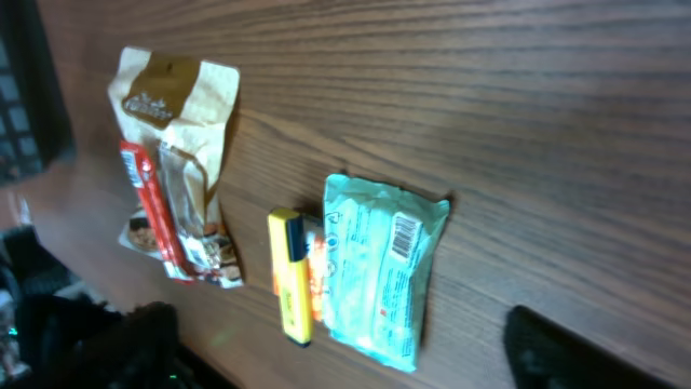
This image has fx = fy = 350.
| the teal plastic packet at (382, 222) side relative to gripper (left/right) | right |
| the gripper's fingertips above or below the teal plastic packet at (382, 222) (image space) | below |
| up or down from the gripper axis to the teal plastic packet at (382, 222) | down |
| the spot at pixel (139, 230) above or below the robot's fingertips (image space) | above |
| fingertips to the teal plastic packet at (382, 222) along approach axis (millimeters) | 114 |
